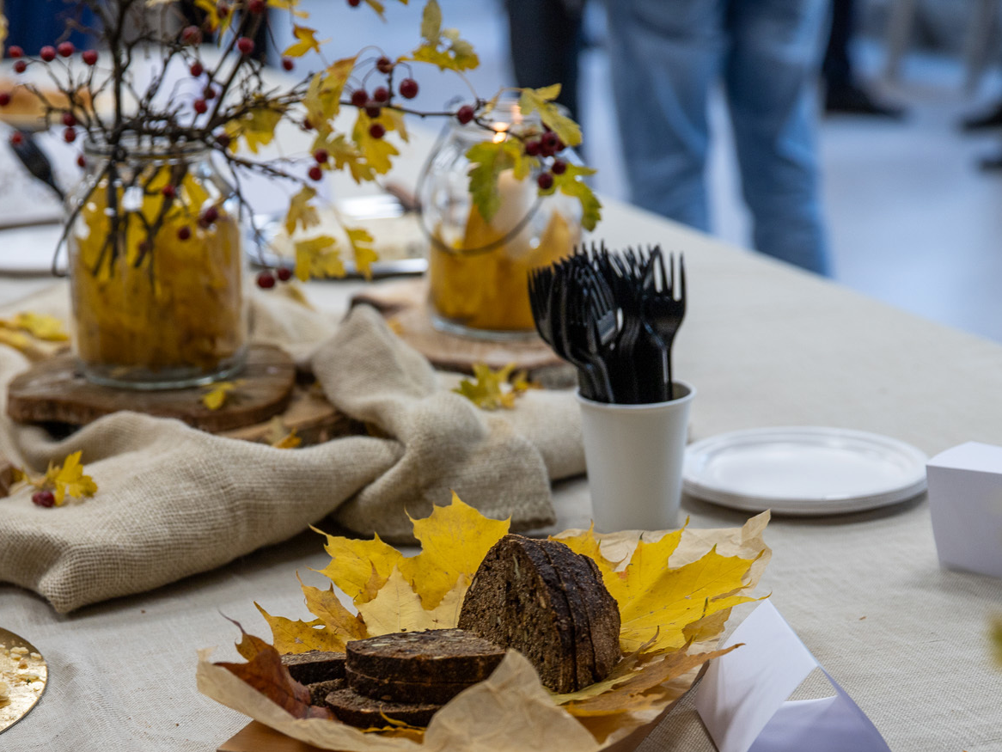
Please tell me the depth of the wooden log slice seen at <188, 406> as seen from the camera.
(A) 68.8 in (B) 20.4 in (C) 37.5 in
(A)

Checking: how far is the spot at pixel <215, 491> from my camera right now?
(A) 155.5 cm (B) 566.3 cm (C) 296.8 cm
(A)

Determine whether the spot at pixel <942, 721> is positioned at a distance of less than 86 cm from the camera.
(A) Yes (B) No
(B)

